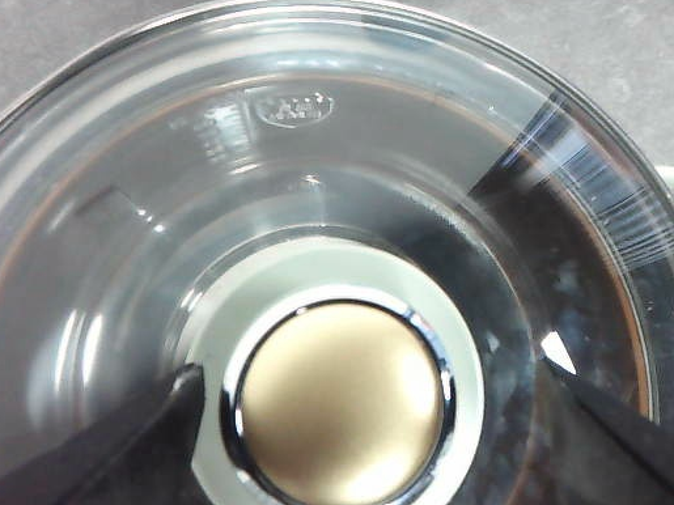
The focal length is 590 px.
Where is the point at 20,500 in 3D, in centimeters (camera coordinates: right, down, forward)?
(-3.8, 3.0, 7.6)

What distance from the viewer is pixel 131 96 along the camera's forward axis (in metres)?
0.182

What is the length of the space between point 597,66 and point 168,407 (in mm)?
331

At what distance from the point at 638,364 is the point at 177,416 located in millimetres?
151

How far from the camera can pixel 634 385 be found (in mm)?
191

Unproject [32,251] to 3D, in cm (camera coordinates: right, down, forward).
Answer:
(-8.9, 0.0, 18.3)

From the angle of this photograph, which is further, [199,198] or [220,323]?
[199,198]

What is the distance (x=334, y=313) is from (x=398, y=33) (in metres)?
0.107

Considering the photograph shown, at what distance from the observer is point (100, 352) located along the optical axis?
20.0 cm

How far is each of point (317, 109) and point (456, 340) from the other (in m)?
0.097

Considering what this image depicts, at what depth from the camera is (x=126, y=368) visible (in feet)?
0.675

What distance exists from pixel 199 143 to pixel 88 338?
0.235 ft

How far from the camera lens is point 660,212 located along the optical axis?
0.182 metres

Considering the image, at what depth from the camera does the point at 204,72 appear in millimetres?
185

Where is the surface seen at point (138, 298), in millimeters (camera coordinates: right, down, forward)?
(-67, 16, 207)

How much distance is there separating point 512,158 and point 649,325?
2.79 inches

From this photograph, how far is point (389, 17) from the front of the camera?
182 mm

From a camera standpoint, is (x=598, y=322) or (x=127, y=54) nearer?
(x=127, y=54)

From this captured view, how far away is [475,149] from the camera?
207mm

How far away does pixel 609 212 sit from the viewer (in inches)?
7.56

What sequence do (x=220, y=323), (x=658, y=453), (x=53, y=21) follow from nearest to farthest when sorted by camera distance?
(x=658, y=453) < (x=220, y=323) < (x=53, y=21)

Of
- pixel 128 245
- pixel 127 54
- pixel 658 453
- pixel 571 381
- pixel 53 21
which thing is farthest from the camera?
pixel 53 21

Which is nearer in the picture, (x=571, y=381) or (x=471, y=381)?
(x=571, y=381)
